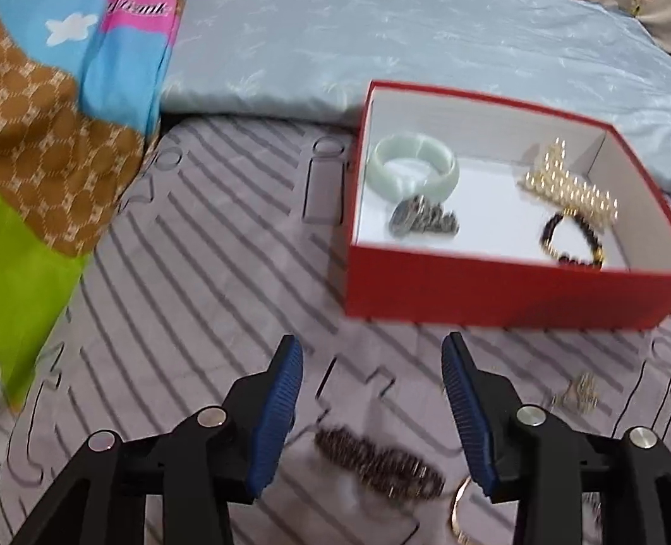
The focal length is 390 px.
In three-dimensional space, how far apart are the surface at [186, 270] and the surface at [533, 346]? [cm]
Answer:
22.2 centimeters
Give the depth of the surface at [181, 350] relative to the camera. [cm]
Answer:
20.5 centimeters
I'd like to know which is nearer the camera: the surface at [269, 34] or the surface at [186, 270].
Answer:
The surface at [186, 270]
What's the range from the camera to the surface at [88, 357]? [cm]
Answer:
19.5 centimeters
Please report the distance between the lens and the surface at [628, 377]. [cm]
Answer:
19.3 centimeters
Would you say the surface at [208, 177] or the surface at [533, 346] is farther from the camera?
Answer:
The surface at [208, 177]
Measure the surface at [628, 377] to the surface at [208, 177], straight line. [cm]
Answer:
34.3 centimeters
